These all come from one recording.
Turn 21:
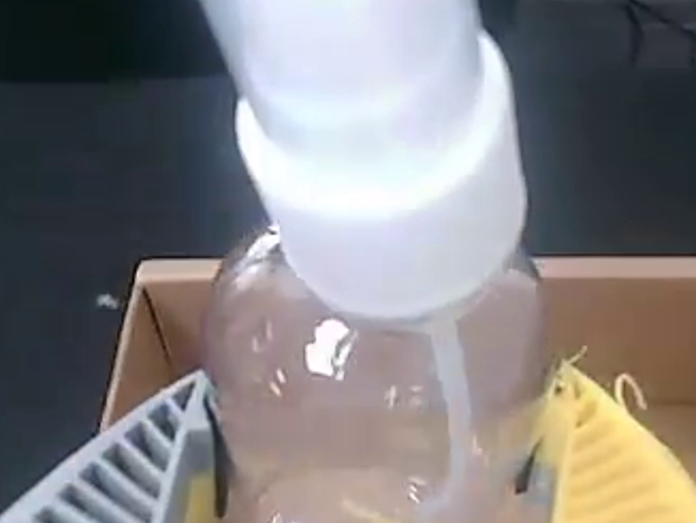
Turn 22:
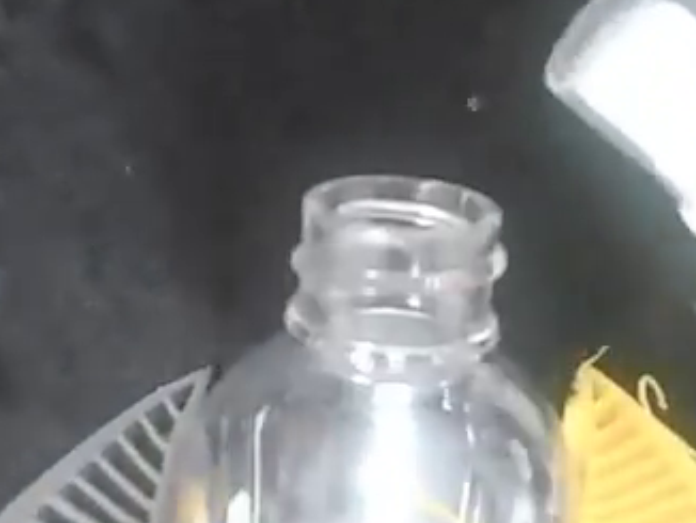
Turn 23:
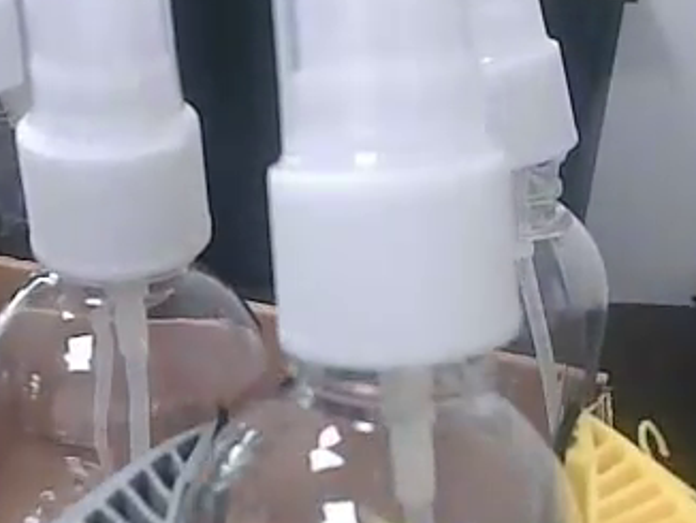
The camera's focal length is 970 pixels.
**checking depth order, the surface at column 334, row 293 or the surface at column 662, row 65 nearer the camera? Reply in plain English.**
The surface at column 334, row 293, it seems.

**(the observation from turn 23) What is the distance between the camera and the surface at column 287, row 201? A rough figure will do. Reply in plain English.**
9 cm, roughly.

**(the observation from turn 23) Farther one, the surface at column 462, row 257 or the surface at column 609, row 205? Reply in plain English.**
I'd go with the surface at column 609, row 205.

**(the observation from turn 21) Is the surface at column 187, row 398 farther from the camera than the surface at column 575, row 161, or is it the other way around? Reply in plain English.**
I'd go with the surface at column 575, row 161.

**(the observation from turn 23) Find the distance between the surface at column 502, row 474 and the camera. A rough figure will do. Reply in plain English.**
The surface at column 502, row 474 sits about 10 cm away.

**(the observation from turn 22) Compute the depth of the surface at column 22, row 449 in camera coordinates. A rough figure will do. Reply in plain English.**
It's 15 cm away.

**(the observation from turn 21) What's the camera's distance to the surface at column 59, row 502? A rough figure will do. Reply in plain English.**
About 10 cm from the camera.

